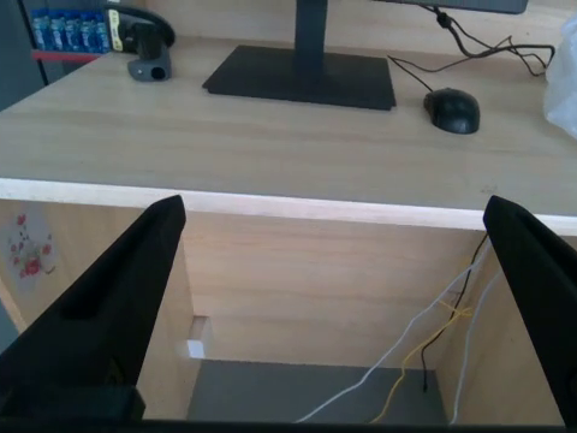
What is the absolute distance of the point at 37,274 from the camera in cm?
47.2

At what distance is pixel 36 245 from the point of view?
17.84 inches

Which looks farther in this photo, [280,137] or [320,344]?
[320,344]

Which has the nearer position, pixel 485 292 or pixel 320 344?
pixel 485 292

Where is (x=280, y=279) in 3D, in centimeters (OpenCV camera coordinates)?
(-2.1, 16.2, 99.9)

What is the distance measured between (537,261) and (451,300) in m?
0.970

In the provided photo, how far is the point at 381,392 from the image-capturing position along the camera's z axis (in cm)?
111.5

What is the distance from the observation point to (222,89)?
47.0 centimetres

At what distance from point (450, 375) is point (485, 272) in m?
0.350

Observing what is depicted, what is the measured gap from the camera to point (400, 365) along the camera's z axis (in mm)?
1155

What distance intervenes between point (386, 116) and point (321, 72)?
0.432 feet

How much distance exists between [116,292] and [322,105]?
0.410 m

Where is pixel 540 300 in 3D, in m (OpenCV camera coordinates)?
(0.064, 0.021, 0.097)

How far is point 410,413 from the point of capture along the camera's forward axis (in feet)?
3.534

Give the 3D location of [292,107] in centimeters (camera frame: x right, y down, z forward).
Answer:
(0.5, -12.4, 45.5)

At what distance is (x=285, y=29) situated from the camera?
26.85 inches

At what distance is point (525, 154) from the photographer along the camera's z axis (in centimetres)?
38.3

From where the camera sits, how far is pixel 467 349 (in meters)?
0.980

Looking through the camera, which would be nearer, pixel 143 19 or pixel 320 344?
pixel 143 19

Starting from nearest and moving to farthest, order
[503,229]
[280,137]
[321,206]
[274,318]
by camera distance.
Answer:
[503,229] < [321,206] < [280,137] < [274,318]

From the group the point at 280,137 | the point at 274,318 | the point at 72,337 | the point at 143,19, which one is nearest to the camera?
the point at 72,337

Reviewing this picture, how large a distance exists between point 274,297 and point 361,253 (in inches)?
10.49

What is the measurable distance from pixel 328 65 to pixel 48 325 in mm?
538
